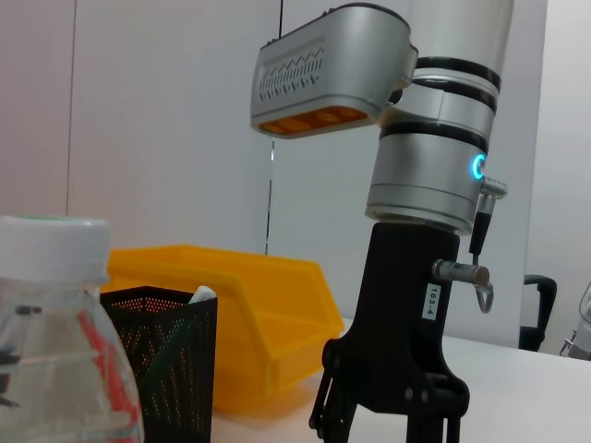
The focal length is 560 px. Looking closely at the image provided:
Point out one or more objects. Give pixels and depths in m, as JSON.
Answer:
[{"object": "pen holder", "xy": [162, 359], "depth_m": 0.362}, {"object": "bottle", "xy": [54, 342], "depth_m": 0.155}]

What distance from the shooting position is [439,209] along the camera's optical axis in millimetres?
294

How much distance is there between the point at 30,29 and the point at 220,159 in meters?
0.324

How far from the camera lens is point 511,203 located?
31.16 inches

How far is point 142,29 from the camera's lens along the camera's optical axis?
2.203ft

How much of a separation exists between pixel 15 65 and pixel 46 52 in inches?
1.55

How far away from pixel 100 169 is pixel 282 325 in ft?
0.881

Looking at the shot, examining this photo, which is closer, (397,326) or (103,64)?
(397,326)

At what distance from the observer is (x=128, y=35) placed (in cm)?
65.4

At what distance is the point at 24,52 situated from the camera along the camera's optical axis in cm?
54.3

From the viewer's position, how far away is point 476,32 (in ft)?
0.959

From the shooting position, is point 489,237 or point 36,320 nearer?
point 36,320

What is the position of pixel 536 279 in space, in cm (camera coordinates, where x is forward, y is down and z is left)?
(200.7, 19.6, -87.5)

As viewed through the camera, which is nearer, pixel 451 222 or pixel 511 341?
pixel 451 222

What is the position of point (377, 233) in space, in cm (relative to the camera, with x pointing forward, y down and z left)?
(31.5, 0.6, -4.9)

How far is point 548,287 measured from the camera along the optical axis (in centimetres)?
198.9

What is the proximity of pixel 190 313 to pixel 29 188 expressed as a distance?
27.5 cm

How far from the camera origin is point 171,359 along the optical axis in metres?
0.369
